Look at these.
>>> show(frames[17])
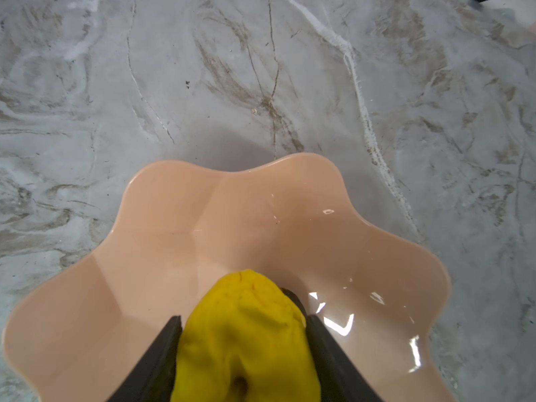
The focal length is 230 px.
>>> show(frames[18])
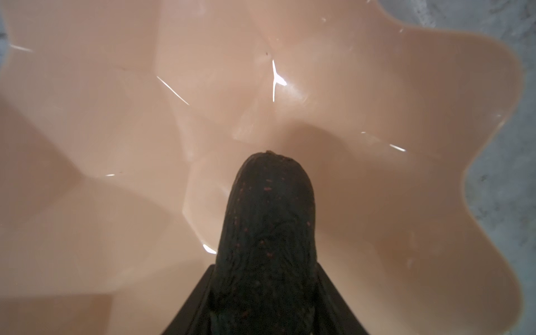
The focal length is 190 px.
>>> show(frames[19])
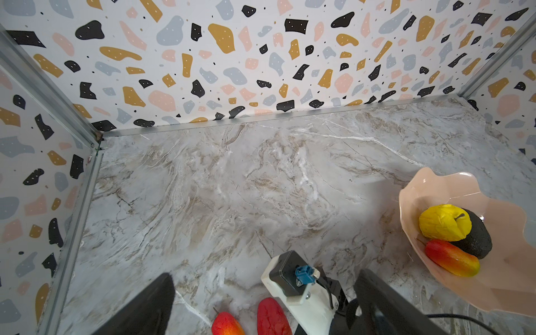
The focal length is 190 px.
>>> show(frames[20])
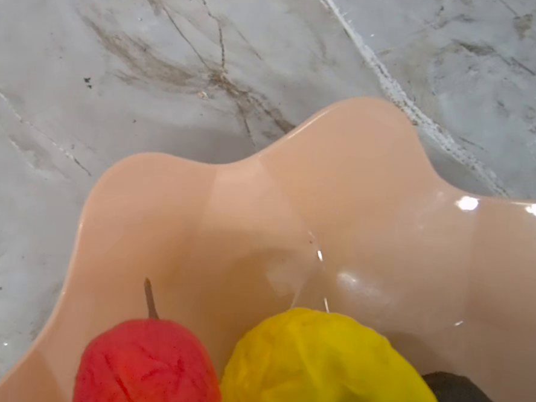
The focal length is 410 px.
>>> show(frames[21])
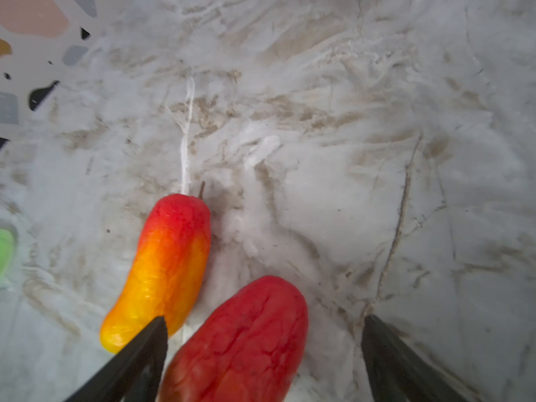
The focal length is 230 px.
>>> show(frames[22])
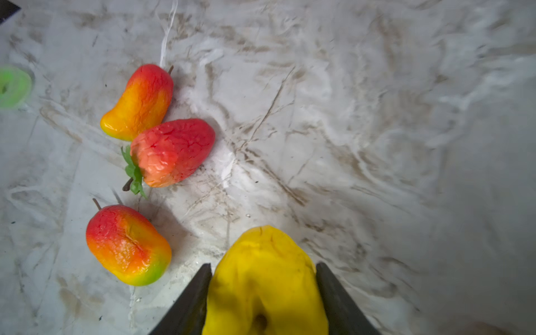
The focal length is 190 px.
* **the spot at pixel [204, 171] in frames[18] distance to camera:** 123 mm
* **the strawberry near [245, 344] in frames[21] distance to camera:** 94 mm
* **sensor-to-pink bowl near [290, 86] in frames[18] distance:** 109 mm
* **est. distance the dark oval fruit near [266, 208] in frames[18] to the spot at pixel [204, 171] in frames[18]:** 64 mm
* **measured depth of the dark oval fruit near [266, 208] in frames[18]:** 75 mm
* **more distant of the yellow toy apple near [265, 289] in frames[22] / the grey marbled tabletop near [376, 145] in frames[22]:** the grey marbled tabletop
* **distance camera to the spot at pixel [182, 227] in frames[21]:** 120 mm
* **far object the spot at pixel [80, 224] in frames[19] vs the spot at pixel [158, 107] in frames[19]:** the spot at pixel [158, 107] in frames[19]
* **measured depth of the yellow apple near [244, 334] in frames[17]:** 76 mm
